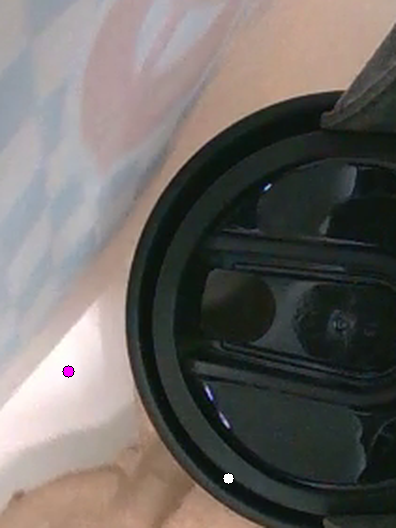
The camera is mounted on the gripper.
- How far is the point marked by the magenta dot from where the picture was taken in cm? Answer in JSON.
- {"result_cm": 29.3}
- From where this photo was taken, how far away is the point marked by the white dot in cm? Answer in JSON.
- {"result_cm": 15.1}
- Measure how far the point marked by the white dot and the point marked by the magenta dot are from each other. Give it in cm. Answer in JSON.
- {"result_cm": 15.0}
